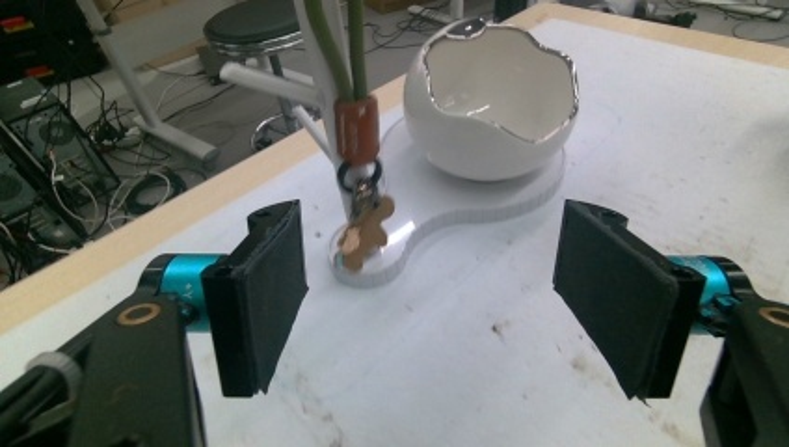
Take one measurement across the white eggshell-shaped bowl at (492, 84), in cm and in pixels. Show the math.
Real span ≈ 13.2 cm
Edges: (404, 100), (577, 100)
Apparent span = 577 - 404 = 173 px
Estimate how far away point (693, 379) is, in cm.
22.7
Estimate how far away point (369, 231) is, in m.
0.265
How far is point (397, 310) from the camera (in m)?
0.273
